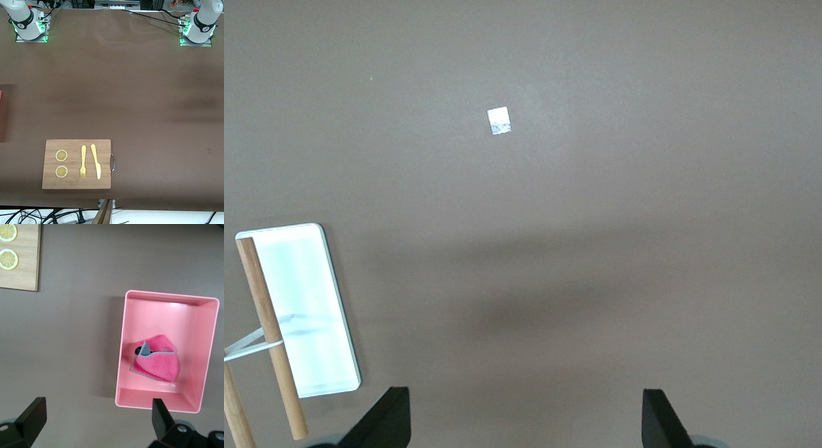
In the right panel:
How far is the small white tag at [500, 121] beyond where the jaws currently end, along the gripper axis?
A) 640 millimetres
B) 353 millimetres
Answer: B
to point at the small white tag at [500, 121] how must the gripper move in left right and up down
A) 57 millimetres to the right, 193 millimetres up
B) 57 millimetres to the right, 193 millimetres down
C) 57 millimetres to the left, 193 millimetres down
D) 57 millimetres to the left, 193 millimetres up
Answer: D
